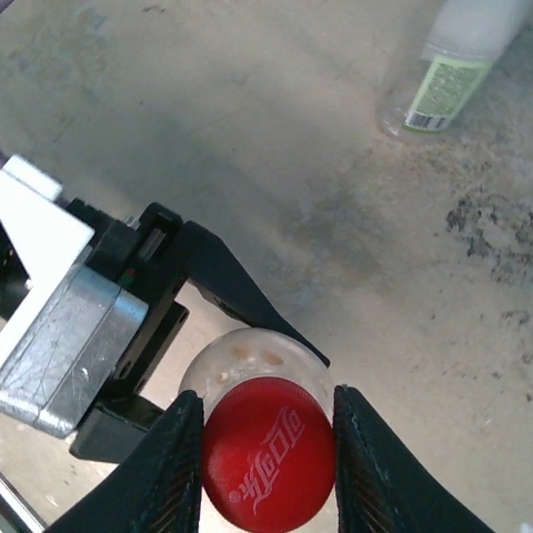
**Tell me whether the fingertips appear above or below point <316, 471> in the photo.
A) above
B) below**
A

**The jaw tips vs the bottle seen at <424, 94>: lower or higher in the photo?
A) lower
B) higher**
A

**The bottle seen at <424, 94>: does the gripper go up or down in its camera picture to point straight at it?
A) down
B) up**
B

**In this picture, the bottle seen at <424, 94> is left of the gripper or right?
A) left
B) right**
B

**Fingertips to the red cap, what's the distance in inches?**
0.3in

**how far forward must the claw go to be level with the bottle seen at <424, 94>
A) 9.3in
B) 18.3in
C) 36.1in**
A

